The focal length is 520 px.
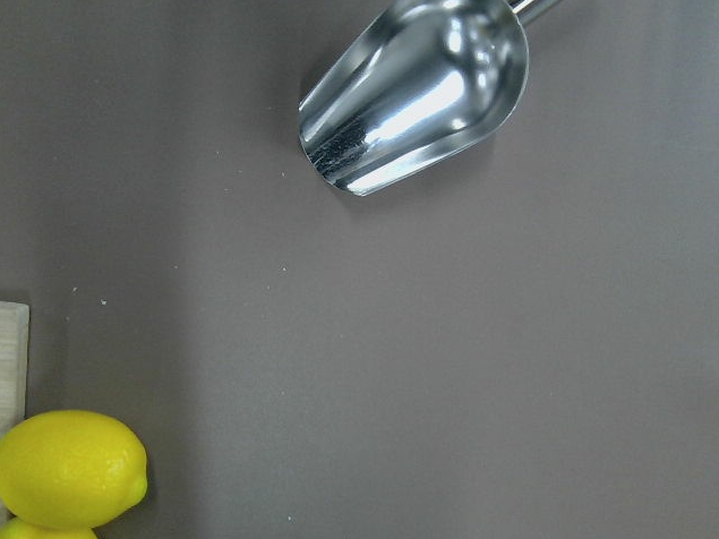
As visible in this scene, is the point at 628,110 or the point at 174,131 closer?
the point at 174,131

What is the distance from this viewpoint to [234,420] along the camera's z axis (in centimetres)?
36.0

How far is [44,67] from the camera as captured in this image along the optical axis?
1.037ft

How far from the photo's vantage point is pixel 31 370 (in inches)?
13.31

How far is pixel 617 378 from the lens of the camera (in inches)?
15.45

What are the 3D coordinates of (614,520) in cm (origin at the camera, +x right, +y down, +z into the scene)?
(19.9, 19.6, 40.7)

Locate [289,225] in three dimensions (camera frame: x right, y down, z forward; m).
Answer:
(-0.046, -0.029, 0.347)

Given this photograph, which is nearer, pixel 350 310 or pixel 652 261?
pixel 350 310

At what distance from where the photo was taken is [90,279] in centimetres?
33.6

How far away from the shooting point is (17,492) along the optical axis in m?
0.292

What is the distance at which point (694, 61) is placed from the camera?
0.368 meters

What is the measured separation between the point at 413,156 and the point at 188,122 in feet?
0.472

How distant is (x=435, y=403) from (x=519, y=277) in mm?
108

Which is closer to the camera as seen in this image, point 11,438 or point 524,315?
point 11,438

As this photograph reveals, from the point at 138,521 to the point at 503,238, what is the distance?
31.9 centimetres

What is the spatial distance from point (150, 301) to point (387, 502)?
22.0 cm

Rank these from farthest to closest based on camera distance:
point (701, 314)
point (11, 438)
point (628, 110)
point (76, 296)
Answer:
point (701, 314), point (628, 110), point (76, 296), point (11, 438)

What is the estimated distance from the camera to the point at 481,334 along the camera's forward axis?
1.228ft

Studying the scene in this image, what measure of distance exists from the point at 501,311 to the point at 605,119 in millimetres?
153

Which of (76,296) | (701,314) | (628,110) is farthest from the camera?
(701,314)

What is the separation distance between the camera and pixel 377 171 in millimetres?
335

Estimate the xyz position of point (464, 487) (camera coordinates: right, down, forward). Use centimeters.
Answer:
(7.8, 16.1, 38.8)

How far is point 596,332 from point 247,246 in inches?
10.19
